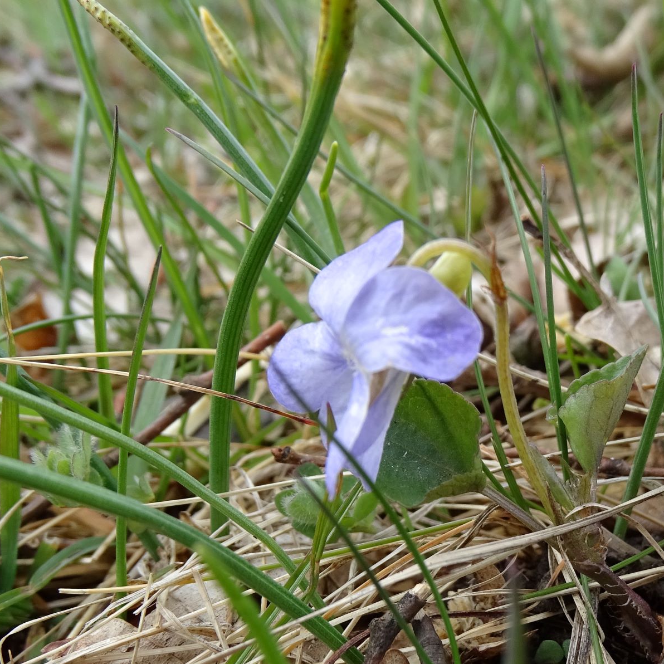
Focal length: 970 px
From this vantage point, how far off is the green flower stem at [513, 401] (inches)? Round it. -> Estimated at 3 in.
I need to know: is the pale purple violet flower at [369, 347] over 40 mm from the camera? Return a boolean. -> true
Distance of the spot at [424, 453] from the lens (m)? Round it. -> That's 0.09 m.
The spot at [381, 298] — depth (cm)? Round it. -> 7 cm from the camera.
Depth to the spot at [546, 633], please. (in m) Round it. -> Roughly 0.10 m from the viewpoint.
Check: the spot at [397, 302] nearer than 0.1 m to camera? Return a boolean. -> true
